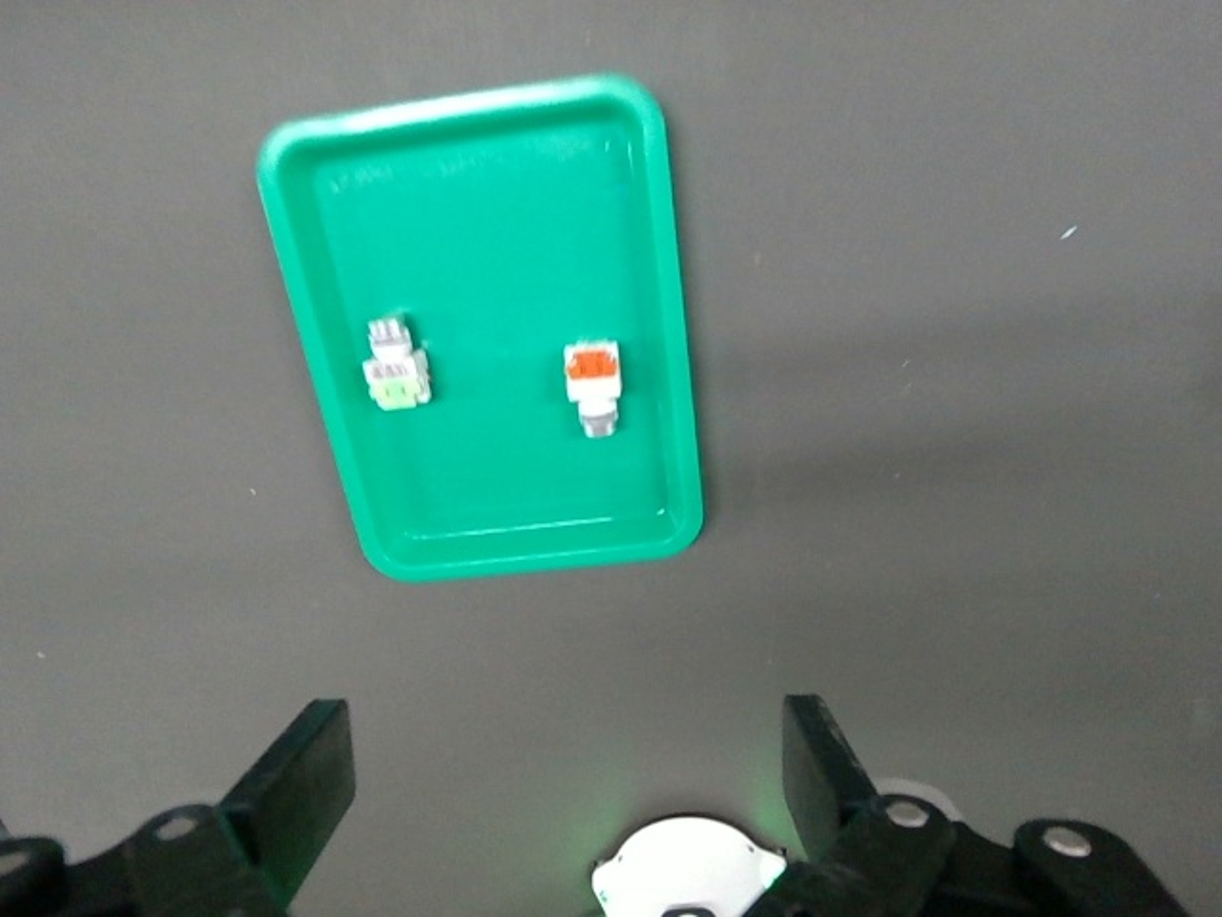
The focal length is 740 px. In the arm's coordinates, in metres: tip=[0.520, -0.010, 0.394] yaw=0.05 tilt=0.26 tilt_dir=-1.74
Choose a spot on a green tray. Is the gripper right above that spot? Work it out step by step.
Green tray: pixel (503, 218)
Going straight down, the gripper lands at: (632, 370)
Offset right in the picture ≈ -0.086 m
Offset up in the picture ≈ 0.107 m
Picture right, in the arm's axes = (cos(yaw), sin(yaw)) = (cos(0.05), sin(0.05)) = (0.999, 0.050)
Picture up, in the arm's axes = (-sin(yaw), cos(yaw)) = (-0.050, 0.999)
Move = offset right × picture right + offset up × picture up = -0.086 × (0.999, 0.050) + 0.107 × (-0.050, 0.999) = (-0.091, 0.103) m
Goal = tip + move = (0.520, -0.010) + (-0.091, 0.103) = (0.429, 0.093) m
Length of the move = √((-0.091)² + 0.103²) = 0.137 m
Lined up (within 0.02 m)? 0.137 ≥ 0.02, so no
